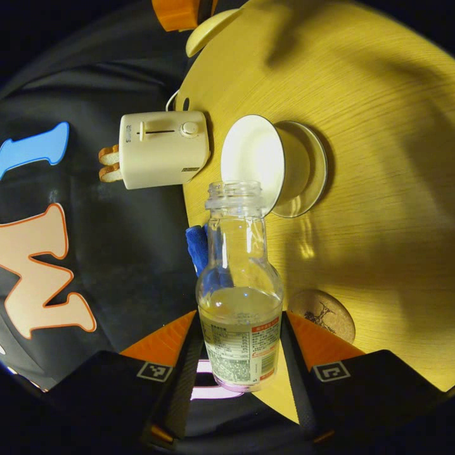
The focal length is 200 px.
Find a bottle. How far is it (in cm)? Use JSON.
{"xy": [239, 289], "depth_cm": 10.8}
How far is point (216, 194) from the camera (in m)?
0.108
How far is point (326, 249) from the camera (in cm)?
15.6
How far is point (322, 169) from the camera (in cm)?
13.2
